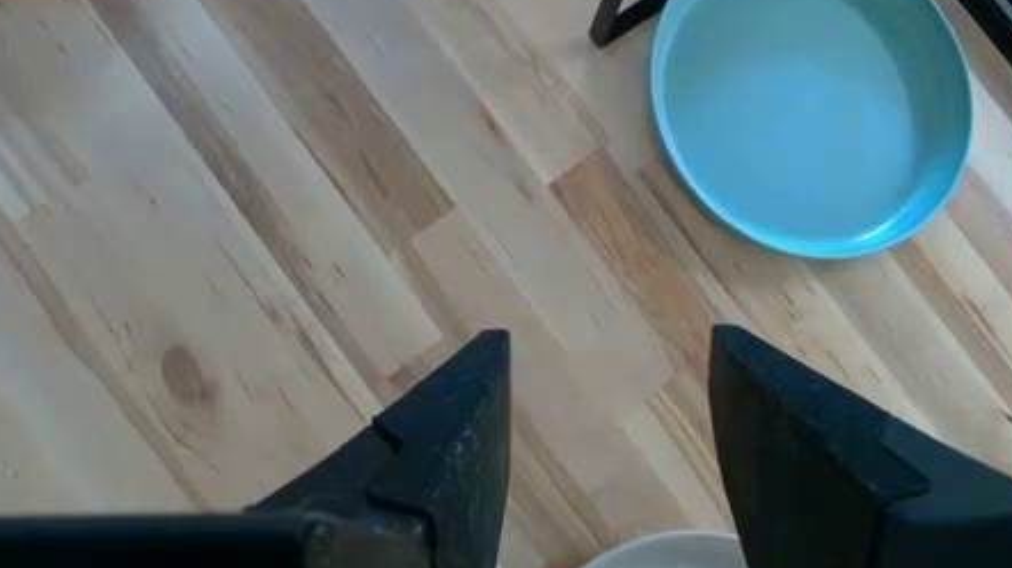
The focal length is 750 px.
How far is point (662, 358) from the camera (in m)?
0.386
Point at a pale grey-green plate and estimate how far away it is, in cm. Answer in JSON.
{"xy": [813, 90], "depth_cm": 42.2}
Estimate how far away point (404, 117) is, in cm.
38.8
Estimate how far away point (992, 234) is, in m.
0.425
